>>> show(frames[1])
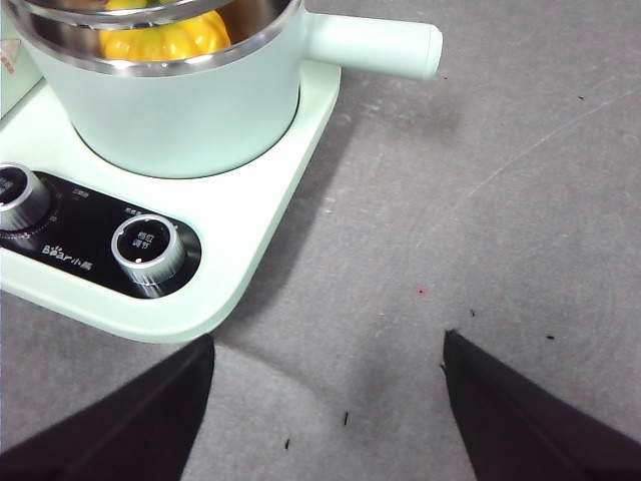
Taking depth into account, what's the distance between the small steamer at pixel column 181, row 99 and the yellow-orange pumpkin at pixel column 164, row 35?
roughly 0.071 m
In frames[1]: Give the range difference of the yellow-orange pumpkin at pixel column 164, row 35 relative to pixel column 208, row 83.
roughly 0.046 m
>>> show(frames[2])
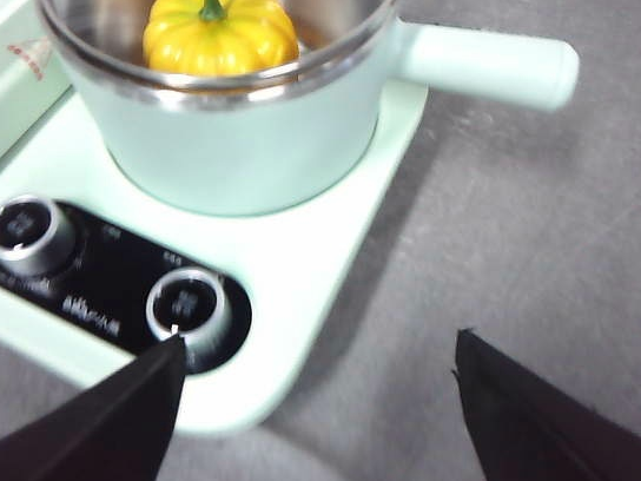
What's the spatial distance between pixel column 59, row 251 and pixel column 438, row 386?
roughly 0.200 m
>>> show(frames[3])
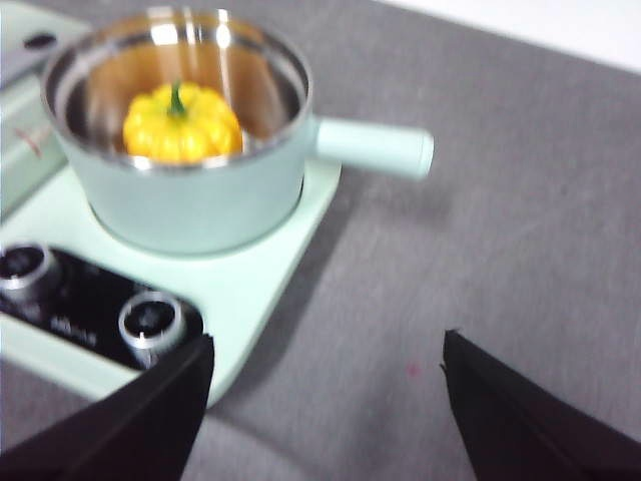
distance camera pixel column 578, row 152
roughly 0.491 m
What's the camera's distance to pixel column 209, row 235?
roughly 0.282 m
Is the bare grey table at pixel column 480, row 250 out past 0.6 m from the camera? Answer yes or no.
no
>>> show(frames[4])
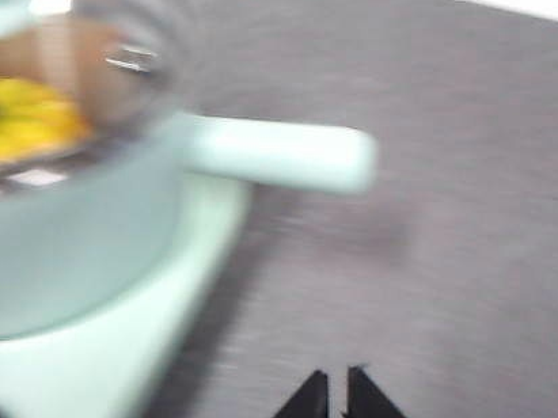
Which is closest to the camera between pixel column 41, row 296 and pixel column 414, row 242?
pixel column 41, row 296
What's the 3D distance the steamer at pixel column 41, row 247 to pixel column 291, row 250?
roughly 0.179 m
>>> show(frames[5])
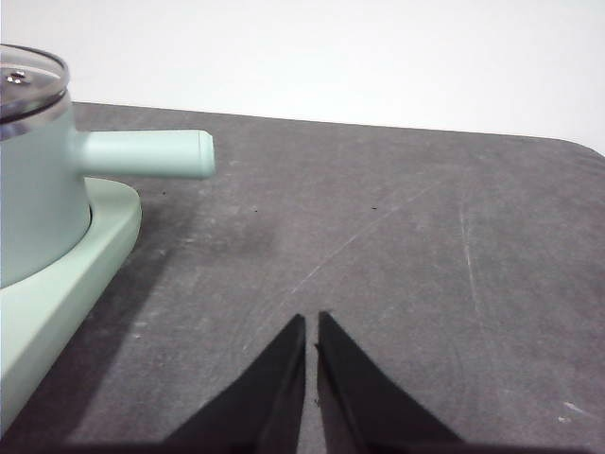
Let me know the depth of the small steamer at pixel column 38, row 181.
roughly 0.231 m
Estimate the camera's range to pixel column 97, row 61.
roughly 0.676 m
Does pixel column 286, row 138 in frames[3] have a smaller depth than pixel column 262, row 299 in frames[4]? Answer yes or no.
yes
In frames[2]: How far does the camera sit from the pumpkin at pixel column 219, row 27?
roughly 0.259 m
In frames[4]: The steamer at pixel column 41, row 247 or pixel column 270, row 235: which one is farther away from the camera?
pixel column 270, row 235
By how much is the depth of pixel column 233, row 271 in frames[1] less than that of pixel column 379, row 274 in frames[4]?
0.125 m
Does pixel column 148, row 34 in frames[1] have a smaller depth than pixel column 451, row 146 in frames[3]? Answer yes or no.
yes
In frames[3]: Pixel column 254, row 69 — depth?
roughly 0.327 m
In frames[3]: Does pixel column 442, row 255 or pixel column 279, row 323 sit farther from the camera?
pixel column 442, row 255
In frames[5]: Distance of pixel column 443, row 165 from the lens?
roughly 0.581 m
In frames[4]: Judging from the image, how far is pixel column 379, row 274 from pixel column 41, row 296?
roughly 0.200 m
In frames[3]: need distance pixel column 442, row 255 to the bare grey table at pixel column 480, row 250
roughly 0.037 m
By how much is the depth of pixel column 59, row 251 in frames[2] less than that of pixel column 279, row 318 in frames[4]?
0.106 m
